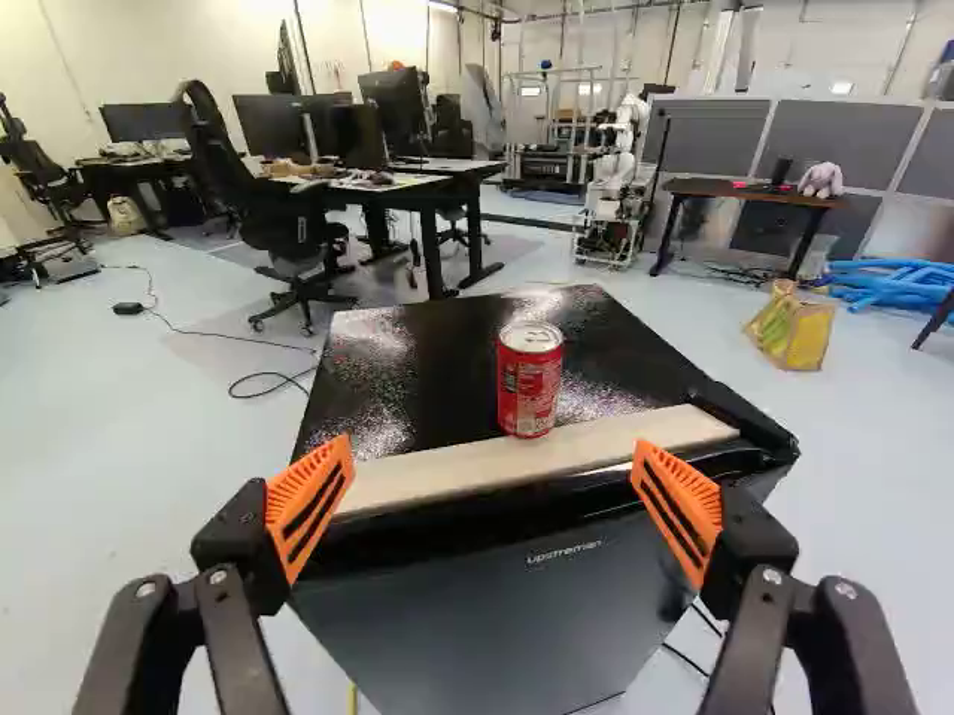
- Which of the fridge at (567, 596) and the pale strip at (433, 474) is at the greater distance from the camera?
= fridge
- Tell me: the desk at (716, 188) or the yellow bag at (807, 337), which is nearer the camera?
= yellow bag
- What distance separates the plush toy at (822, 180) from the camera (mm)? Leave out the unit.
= 2211
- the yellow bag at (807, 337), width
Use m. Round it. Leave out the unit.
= 0.39
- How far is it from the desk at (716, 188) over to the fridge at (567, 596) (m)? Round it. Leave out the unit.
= 3.08
